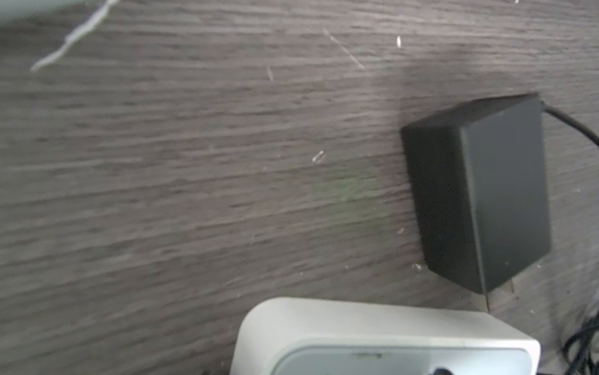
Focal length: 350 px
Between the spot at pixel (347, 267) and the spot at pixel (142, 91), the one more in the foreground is the spot at pixel (142, 91).
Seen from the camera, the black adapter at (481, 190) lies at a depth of 9 cm.
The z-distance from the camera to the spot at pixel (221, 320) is 10 cm.
